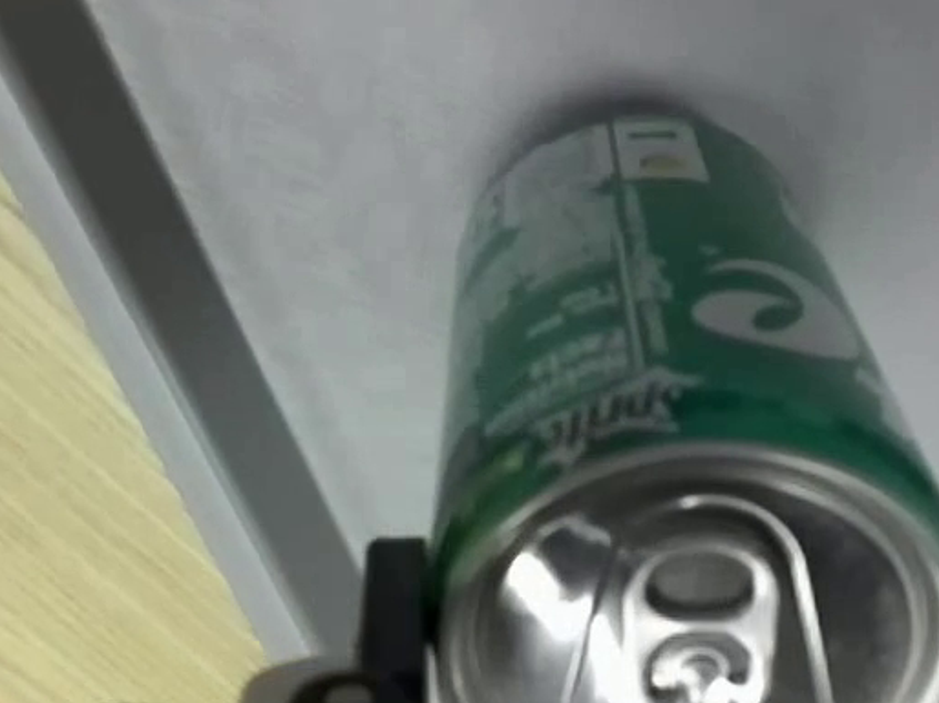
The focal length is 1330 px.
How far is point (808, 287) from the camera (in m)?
0.162
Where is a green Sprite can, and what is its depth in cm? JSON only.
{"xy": [702, 556], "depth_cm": 13.6}
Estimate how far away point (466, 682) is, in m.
0.145
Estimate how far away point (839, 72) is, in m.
0.209
